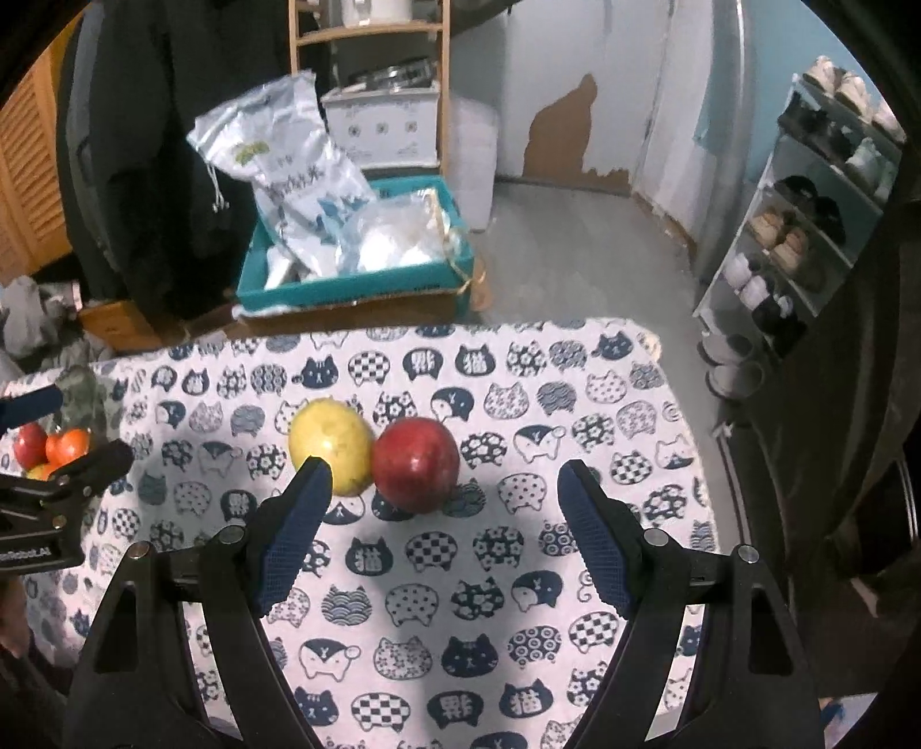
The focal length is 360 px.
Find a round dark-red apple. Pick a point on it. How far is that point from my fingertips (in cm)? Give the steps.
Where the fingertips would meet: pixel (448, 471), depth ~ 12.9 cm
Round dark-red apple: pixel (416, 464), depth ~ 24.1 cm
Ahead = object depth - fingertip depth = 24.1 - 12.9 = 11.2 cm
Right of the fingertips ~ -2.1 cm
Down from the fingertips ~ 2.7 cm
Total distance = sqrt(ahead**2 + right**2 + down**2) = sqrt(11.2**2 + (-2.1)**2 + 2.7**2) = 11.7 cm
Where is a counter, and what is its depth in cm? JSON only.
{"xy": [634, 404], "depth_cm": 31.1}
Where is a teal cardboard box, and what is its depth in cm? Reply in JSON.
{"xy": [346, 288], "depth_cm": 47.2}
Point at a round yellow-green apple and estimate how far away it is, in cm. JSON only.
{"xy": [331, 447], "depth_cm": 25.0}
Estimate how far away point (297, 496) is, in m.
0.088
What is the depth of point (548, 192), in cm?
141.1
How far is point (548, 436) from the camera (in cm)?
31.5
